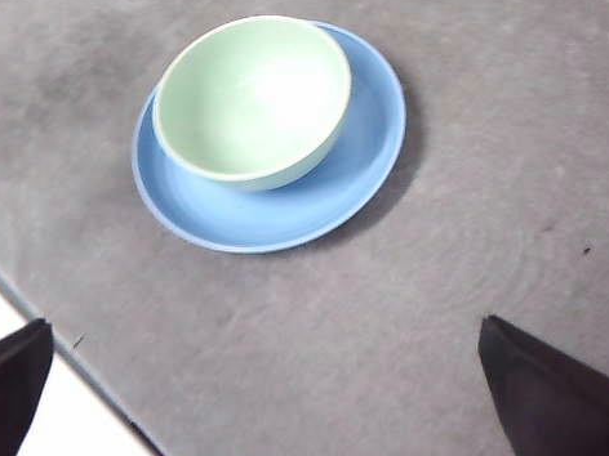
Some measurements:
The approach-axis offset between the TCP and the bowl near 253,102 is 33 centimeters.
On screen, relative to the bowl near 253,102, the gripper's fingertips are lower.
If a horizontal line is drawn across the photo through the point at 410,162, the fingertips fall below it.
